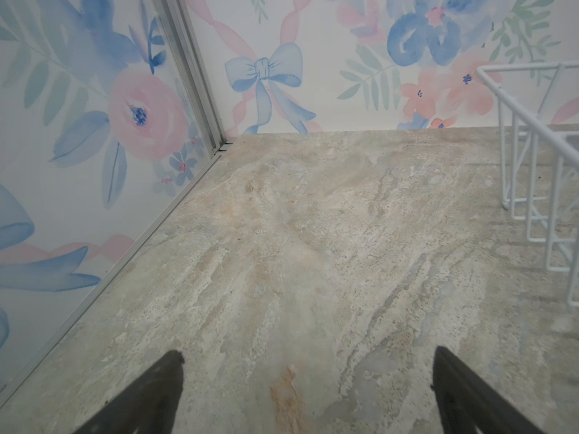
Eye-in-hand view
Point (283, 49) — depth? 0.412 m
Compute the depth of point (331, 282) in camera coordinates. 0.208 m
between point (483, 149) and point (220, 326) which is further from camera point (483, 149)
Determine whether point (240, 282) is positioned farther from the camera than point (138, 25). Write 1 for yes and 0 for no. 0
please estimate depth for point (512, 291) 0.175 m
I need the actual distance from point (283, 49) to point (483, 149), not the on-screen one. 0.338 m
